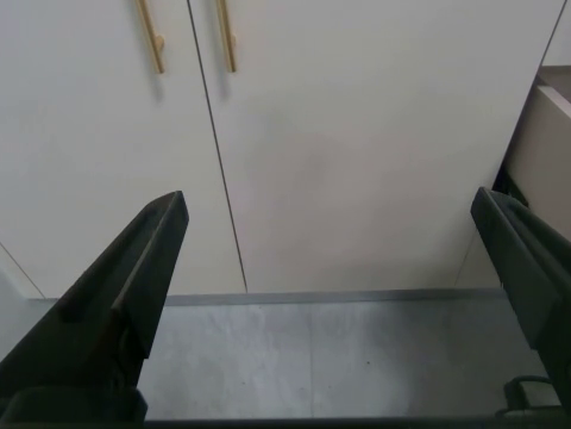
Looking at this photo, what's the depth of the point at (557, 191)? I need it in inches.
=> 17.8
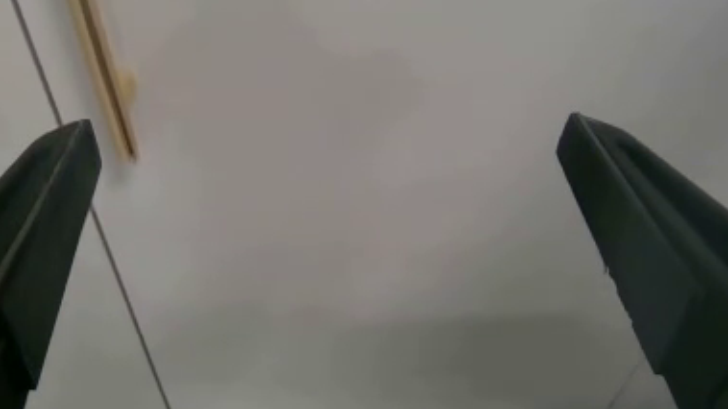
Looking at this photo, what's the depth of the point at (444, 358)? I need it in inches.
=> 19.4
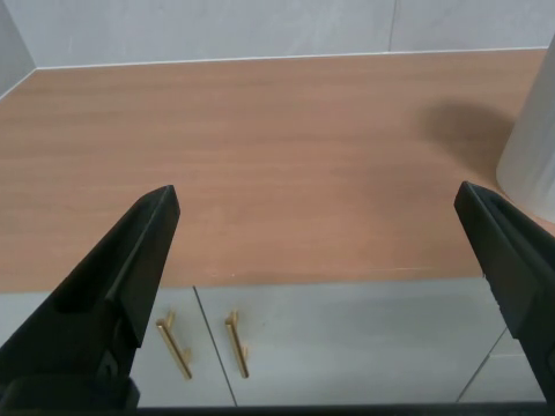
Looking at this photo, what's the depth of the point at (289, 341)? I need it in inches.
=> 19.6
